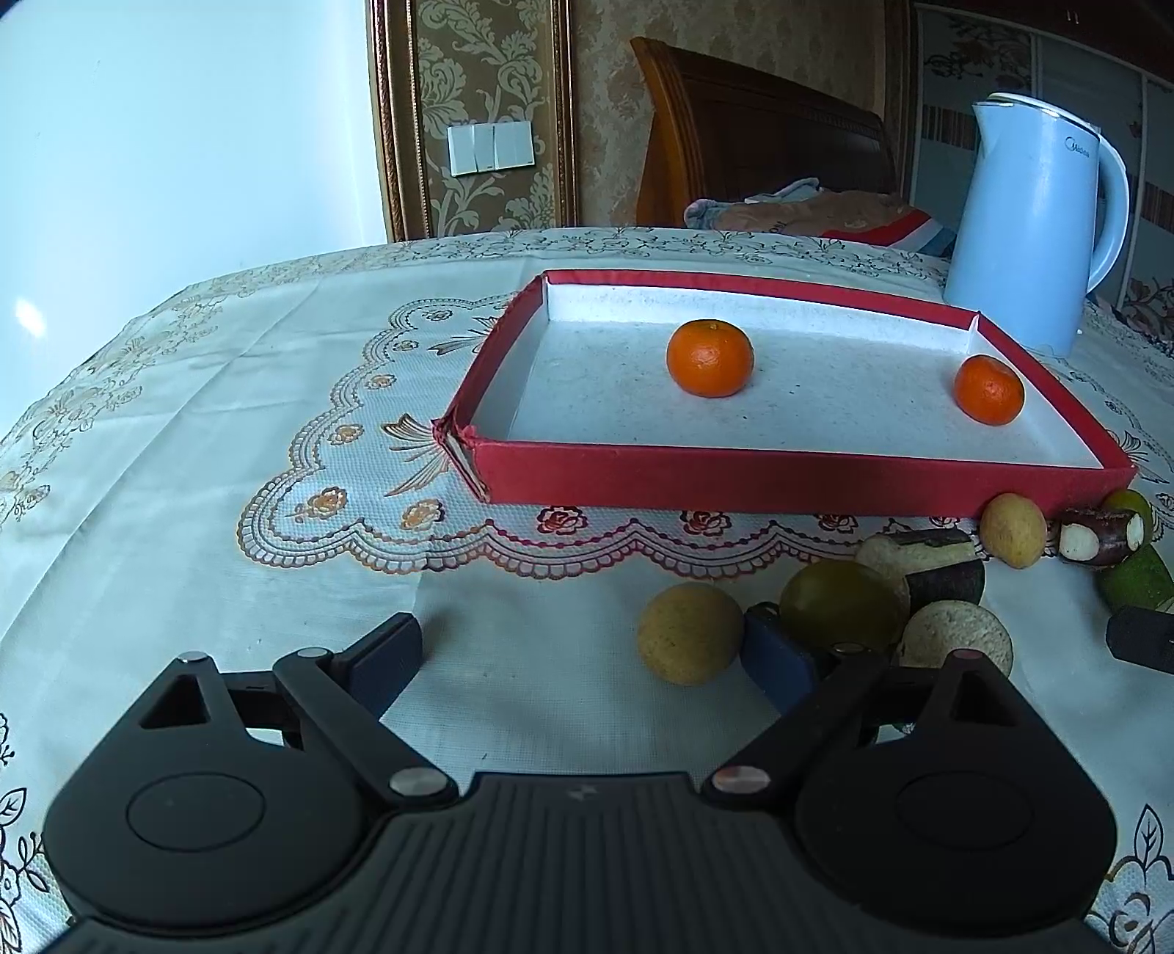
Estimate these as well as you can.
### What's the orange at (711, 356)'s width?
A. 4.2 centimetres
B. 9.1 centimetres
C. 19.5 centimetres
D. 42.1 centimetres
A

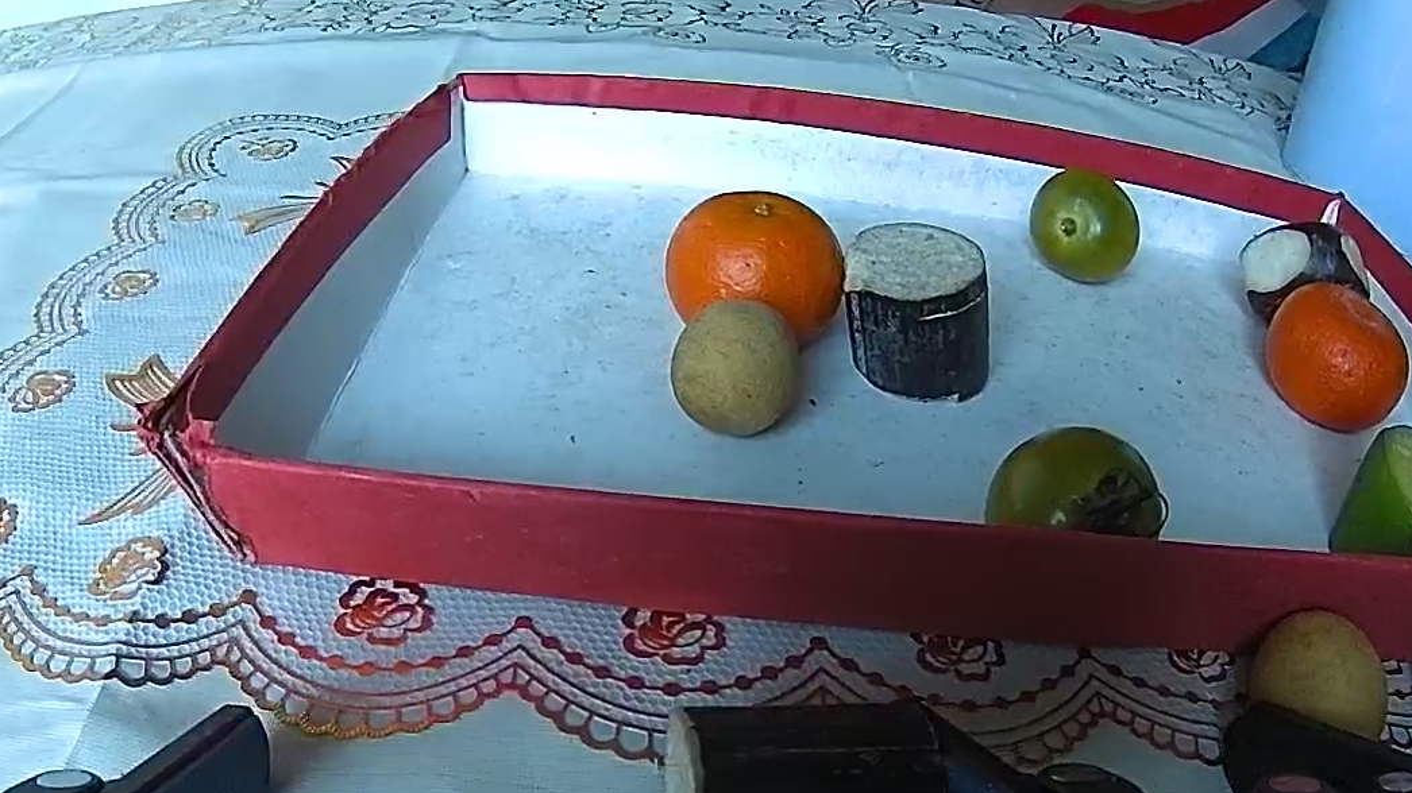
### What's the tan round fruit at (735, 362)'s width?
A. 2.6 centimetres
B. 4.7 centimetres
A

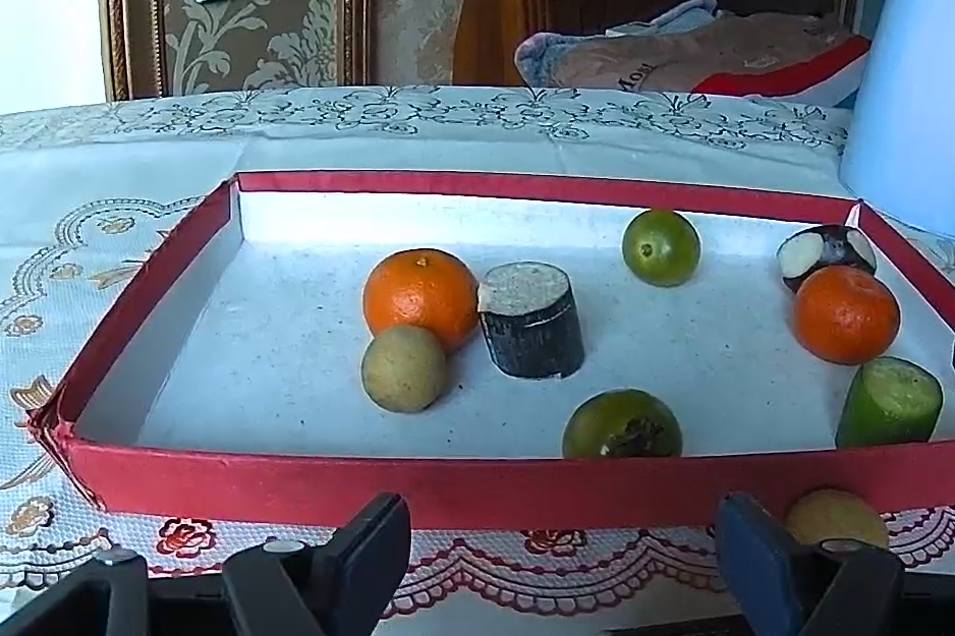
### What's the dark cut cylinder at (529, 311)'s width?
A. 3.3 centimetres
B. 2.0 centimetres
A

